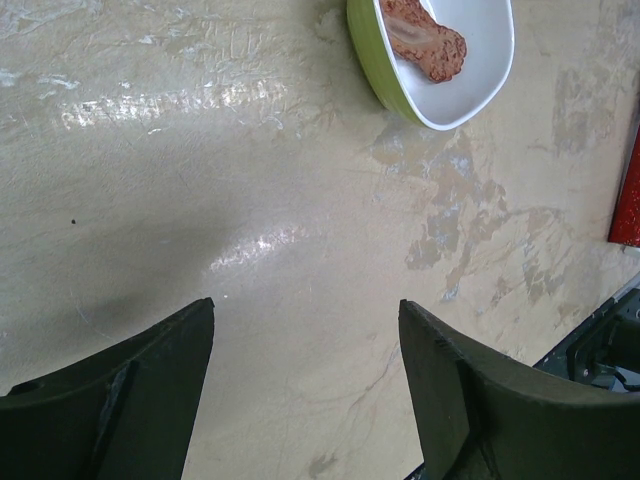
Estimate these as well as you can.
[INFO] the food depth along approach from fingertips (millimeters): 157
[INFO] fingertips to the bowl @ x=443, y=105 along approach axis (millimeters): 136
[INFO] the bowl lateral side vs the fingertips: right
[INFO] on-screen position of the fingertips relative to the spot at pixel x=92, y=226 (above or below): below
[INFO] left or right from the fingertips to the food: right
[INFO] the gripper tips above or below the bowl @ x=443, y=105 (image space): below
